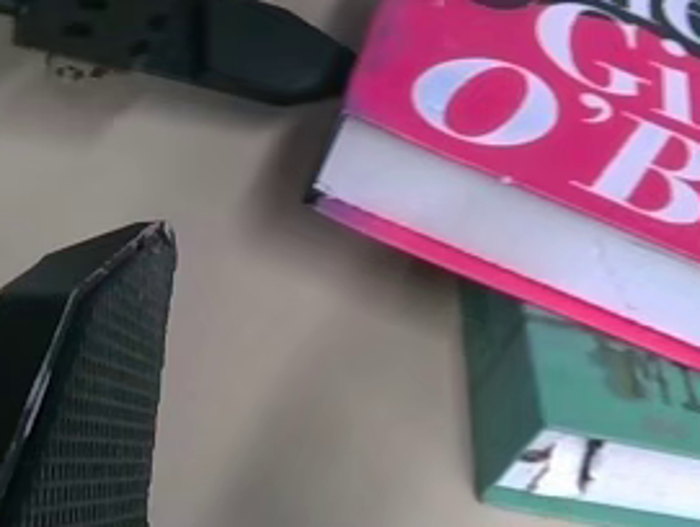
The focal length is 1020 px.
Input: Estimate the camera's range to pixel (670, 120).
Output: around 242 mm
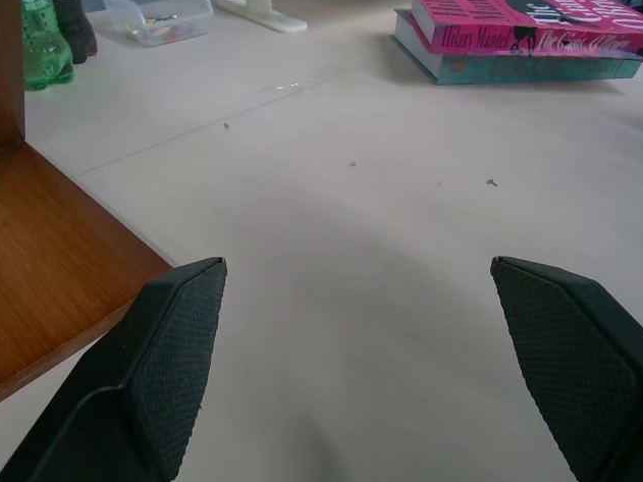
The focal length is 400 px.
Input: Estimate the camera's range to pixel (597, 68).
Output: around 429 mm
